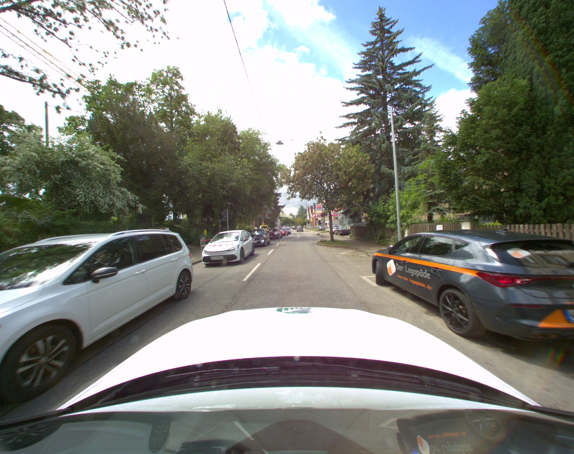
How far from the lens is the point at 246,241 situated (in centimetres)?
1118

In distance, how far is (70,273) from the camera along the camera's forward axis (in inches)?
102

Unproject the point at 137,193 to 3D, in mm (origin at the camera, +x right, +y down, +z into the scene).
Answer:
(-11194, -2291, 15660)

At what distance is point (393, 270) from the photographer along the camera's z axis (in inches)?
189

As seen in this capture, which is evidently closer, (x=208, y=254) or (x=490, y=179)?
(x=490, y=179)

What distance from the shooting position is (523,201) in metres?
5.79

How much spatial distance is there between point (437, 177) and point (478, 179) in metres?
1.21

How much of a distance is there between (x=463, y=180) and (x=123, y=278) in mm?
9064

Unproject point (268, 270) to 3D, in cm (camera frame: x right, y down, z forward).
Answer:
(-80, 154, 752)

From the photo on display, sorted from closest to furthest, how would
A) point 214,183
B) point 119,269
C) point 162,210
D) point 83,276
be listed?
point 83,276
point 119,269
point 162,210
point 214,183

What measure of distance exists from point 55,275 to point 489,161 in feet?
30.4

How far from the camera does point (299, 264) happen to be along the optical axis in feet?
28.5

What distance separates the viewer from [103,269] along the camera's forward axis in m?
2.87

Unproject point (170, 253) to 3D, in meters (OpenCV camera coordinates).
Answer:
(-2.59, 0.59, 4.60)

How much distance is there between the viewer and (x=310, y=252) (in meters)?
12.6

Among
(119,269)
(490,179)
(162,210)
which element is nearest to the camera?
(119,269)

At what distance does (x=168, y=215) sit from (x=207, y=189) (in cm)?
494

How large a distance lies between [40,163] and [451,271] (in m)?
15.5

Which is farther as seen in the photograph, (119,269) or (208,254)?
(208,254)

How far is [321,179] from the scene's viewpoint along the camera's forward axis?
18682mm

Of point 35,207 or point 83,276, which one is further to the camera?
point 35,207

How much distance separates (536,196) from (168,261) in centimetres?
945

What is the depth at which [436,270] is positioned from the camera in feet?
11.1
